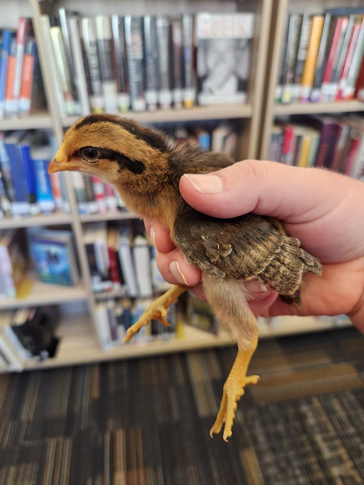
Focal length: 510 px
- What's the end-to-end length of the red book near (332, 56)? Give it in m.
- 0.22 metres
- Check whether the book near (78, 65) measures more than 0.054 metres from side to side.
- No
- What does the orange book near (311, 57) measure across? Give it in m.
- 0.03 metres
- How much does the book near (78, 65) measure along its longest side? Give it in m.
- 0.25 metres
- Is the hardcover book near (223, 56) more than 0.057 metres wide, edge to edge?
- Yes
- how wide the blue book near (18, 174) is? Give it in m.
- 0.04 metres
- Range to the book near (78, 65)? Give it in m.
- 1.24 metres
